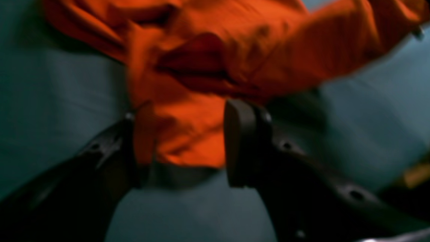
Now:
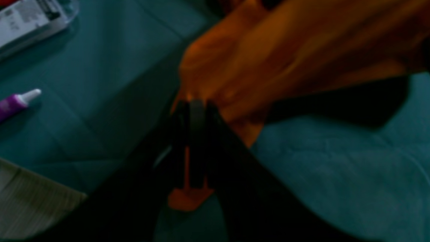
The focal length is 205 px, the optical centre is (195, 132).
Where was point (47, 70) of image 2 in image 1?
out of view
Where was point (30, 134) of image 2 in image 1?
out of view
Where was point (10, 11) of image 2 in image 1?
out of view
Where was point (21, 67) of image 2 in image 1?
out of view
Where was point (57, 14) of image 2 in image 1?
out of view
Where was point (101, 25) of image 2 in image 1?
out of view
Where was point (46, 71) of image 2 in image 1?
out of view
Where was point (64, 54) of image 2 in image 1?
out of view
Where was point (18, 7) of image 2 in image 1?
out of view
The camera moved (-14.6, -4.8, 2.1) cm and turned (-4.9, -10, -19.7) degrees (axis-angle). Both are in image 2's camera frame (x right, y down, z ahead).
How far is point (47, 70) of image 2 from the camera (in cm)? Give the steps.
In image 1: out of view, so can't triangulate
Estimated depth ~ 20.9 cm
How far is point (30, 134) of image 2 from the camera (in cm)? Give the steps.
In image 1: out of view, so can't triangulate
Estimated depth ~ 19.1 cm
